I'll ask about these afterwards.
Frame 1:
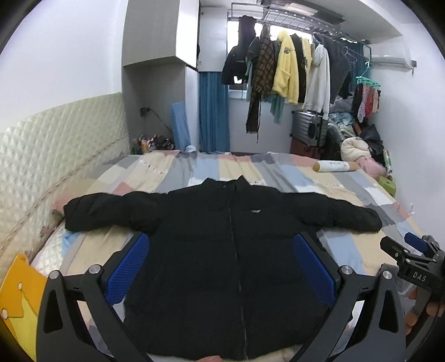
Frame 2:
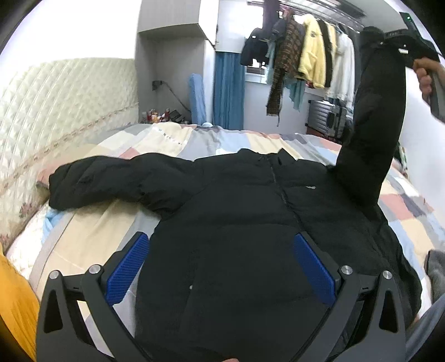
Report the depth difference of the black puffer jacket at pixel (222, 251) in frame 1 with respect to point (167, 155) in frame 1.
About -68.7 centimetres.
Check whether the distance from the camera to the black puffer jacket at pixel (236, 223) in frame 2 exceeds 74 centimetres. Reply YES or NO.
NO.
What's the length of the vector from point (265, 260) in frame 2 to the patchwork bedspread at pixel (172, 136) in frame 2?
About 68.3 centimetres.
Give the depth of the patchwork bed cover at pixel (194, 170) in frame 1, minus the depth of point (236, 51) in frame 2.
-66.9 centimetres.
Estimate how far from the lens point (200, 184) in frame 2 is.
About 41.9 centimetres.
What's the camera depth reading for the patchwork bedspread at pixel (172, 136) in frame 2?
About 76.0 centimetres.
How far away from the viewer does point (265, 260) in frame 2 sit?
About 24.2 centimetres.
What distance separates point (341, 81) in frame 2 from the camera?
About 105.4 centimetres.
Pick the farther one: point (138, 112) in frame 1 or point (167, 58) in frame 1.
Point (138, 112) in frame 1.
